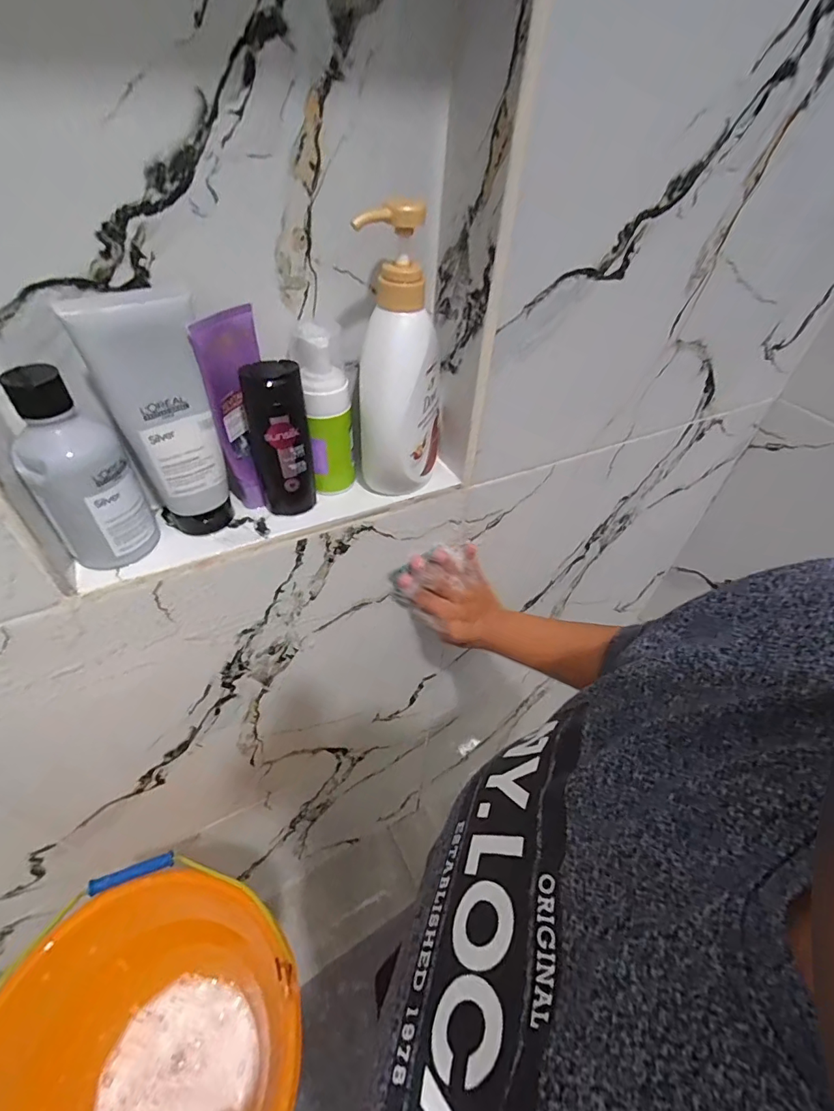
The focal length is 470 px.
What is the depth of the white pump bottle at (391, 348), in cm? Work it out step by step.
Opposite edges: (391, 201), (400, 496)
Real size ≈ 24.2 cm
Apparent size = √((400 − 391)² + (496 − 201)²) = 295 px
Depth = focal length × real size ÷ apparent size = 470 × 24.2 ÷ 295 = 38.6 cm
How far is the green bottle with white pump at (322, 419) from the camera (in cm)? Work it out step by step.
Opposite edges: (314, 324), (342, 492)
Real size ≈ 14.6 cm
Apparent size = √((342 − 314)² + (492 − 324)²) = 170 px
Depth = focal length × real size ÷ apparent size = 470 × 14.6 ÷ 170 = 40.4 cm
